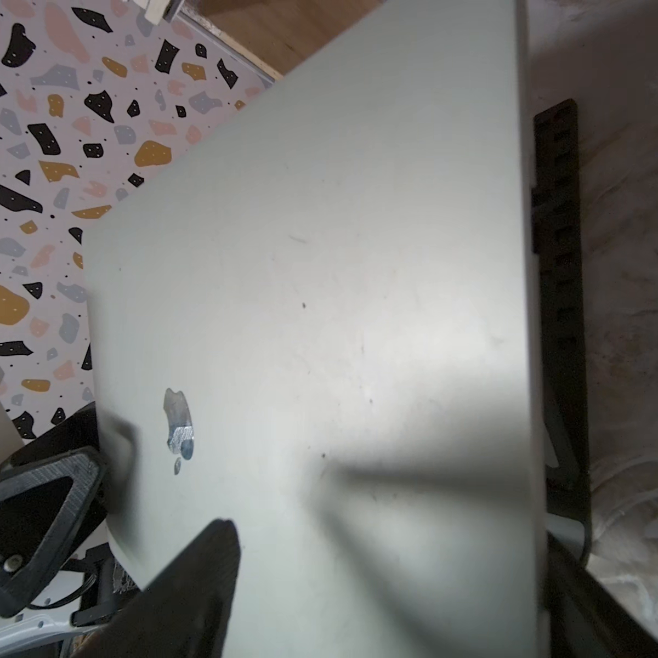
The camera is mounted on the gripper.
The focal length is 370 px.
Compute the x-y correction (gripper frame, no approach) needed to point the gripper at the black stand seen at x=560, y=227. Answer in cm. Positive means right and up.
11.6, 3.6
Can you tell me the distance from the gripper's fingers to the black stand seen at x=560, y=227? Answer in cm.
21.3
